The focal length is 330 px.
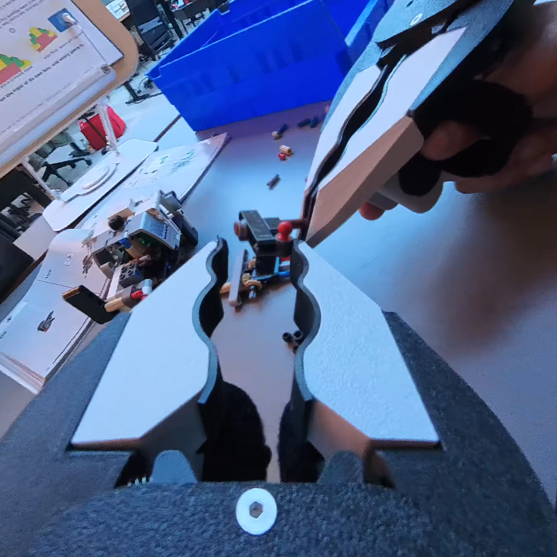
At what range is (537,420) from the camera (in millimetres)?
145

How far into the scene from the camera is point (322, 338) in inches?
3.45

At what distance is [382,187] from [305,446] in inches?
5.29

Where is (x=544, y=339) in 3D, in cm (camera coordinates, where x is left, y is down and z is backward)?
(-12.4, 2.9, -16.3)

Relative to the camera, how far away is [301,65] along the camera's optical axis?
0.38m

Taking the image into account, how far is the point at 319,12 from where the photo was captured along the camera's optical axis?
324 mm

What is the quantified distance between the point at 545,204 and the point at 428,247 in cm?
6.8

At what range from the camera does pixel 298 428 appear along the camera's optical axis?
18.0cm

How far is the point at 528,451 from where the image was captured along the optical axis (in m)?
0.14

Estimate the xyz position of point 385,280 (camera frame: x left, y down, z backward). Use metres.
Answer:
(-0.068, 0.001, -0.217)

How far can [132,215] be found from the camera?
0.29 meters

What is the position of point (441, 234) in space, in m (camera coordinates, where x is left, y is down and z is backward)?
(-0.105, -0.029, -0.223)

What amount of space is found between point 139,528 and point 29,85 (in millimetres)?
582

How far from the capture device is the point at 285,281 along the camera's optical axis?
253 mm

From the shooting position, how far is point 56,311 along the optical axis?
14.03 inches
